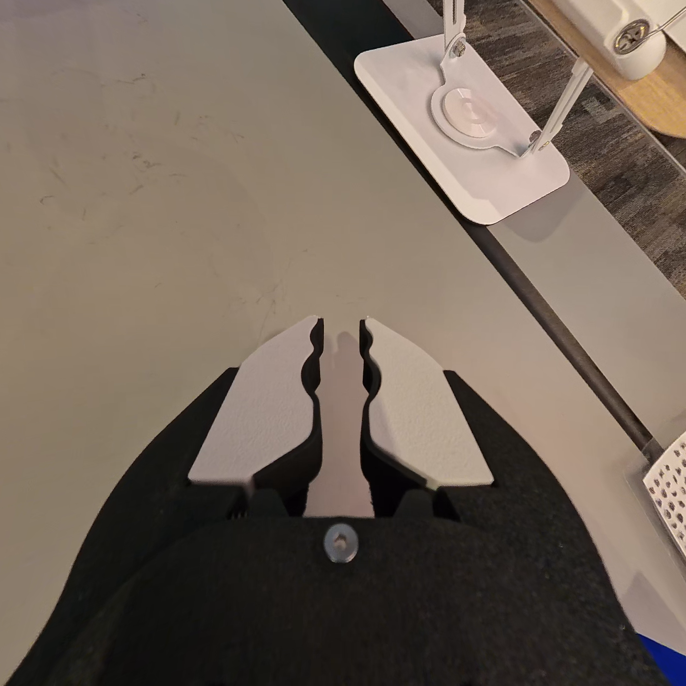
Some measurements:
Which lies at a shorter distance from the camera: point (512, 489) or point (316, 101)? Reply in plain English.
I'd say point (512, 489).
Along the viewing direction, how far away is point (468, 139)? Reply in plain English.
The camera is 29.0 cm from point (468, 139).
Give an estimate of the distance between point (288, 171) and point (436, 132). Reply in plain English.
I get 16.2 cm.
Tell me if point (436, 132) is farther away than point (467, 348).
Yes.
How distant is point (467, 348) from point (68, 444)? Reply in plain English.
Close to 27.4 cm.
